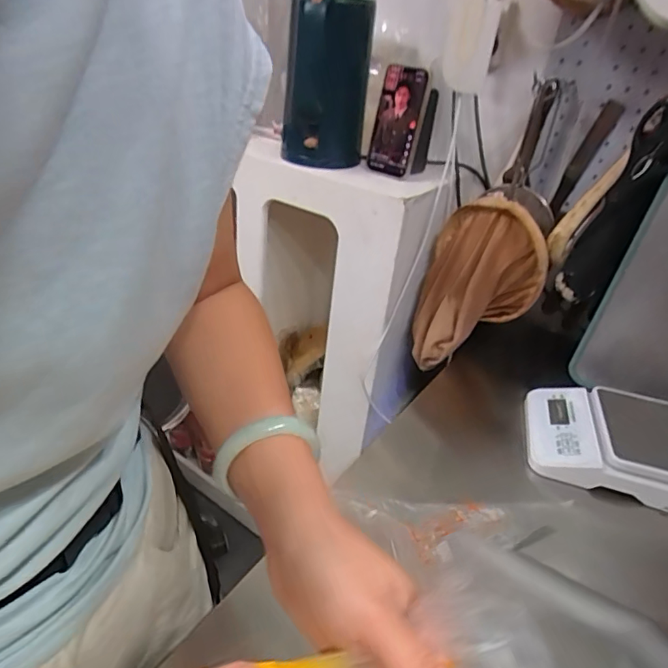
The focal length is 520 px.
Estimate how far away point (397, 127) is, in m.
0.81
